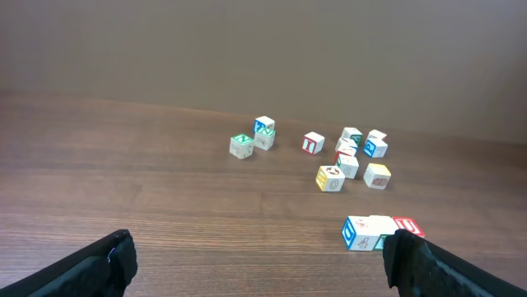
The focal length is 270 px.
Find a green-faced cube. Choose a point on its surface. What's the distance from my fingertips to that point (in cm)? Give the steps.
Where the fingertips would meet: at (261, 243), depth: about 9.5 cm
Green-faced cube: at (242, 143), depth: about 44.6 cm
Forward = object depth - fingertip depth = 44.6 - 9.5 = 35.1 cm
Right of the fingertips: about -3.5 cm
Down from the fingertips: about -4.3 cm
Total distance = sqrt(forward^2 + right^2 + down^2) = sqrt(35.1^2 + (-3.5)^2 + (-4.3)^2) = 35.5 cm
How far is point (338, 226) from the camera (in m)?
0.353
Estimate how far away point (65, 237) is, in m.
0.274
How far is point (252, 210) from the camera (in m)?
0.353
